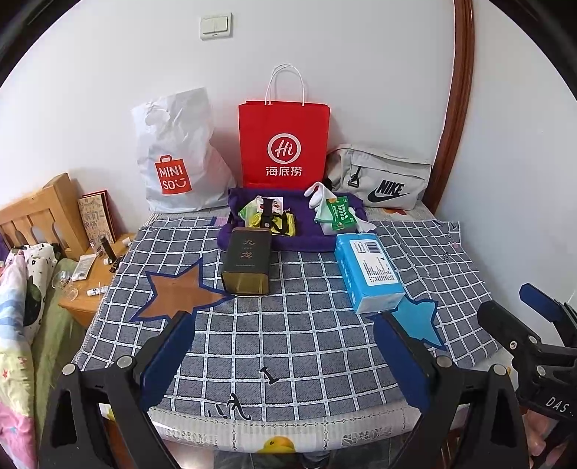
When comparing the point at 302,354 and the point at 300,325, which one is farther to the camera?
the point at 300,325

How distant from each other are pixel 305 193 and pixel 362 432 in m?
0.552

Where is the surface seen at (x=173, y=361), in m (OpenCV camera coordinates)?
(-0.050, 0.054, 0.078)

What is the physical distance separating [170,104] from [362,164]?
51.3 centimetres

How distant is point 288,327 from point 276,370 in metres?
0.078

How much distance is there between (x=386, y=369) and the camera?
0.955 ft

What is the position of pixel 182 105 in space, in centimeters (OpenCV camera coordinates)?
(-21.9, -27.4, 38.8)

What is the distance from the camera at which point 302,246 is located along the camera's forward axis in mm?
482

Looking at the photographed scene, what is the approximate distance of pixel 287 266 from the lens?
454mm

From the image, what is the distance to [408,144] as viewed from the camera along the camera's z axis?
69.4 centimetres

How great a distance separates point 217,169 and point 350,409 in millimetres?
569

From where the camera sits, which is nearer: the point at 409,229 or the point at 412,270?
the point at 412,270

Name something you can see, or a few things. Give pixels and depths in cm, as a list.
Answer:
- checked cloth [288, 326]: 35.1 cm
- dark tin [247, 261]: 37.5 cm

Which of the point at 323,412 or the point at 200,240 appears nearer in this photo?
the point at 323,412

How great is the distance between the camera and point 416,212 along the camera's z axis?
0.686 m

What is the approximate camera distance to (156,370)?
6.4 cm

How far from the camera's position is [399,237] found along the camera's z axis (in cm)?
55.6

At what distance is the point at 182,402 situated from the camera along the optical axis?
0.228 m
